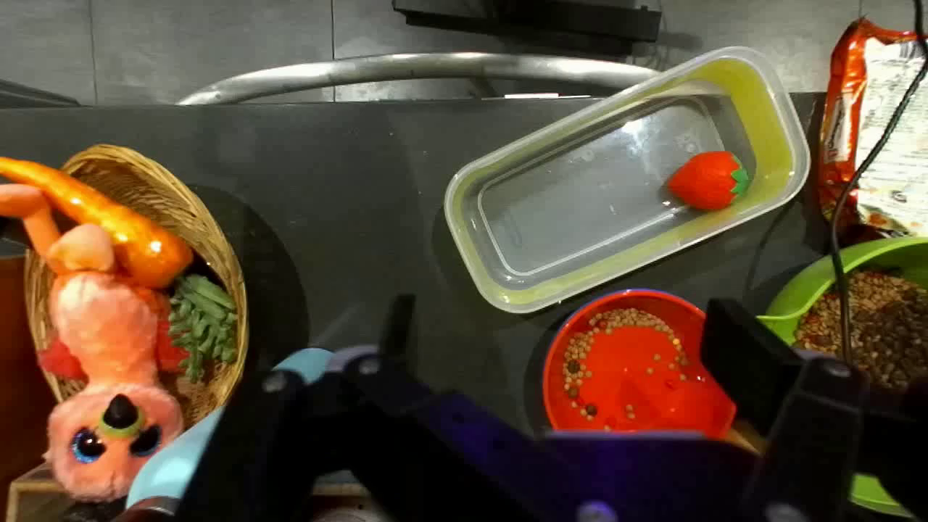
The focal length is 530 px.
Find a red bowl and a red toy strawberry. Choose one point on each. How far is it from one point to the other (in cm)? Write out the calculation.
Red bowl: pixel (678, 403), depth ~ 42.5 cm
Red toy strawberry: pixel (710, 180), depth ~ 37.7 cm
Gap in the image plane ~ 17.1 cm
Depth gap = 42.5 - 37.7 = 4.8 cm
Distance = sqrt(gap in the image plane**2 + depth gap**2) = sqrt(17.1**2 + 4.8**2) = 17.8 cm
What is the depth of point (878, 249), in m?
0.333
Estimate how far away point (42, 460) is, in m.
0.412
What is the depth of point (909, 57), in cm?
37.2
